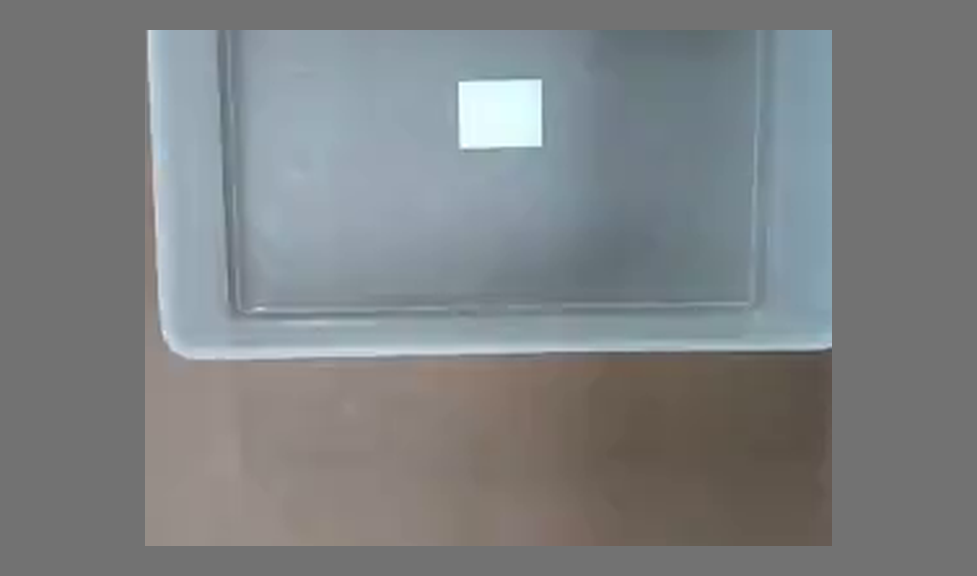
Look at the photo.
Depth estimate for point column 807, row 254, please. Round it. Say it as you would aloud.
fifty-three centimetres
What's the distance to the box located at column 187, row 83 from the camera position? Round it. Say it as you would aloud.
fifty centimetres
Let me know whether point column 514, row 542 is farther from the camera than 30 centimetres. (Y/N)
Y
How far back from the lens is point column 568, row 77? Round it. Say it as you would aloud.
fifty-seven centimetres
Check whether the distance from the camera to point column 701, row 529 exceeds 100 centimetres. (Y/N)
N
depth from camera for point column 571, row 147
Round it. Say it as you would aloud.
fifty-seven centimetres
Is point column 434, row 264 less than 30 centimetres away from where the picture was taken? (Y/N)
N
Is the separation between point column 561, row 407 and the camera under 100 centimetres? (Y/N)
Y
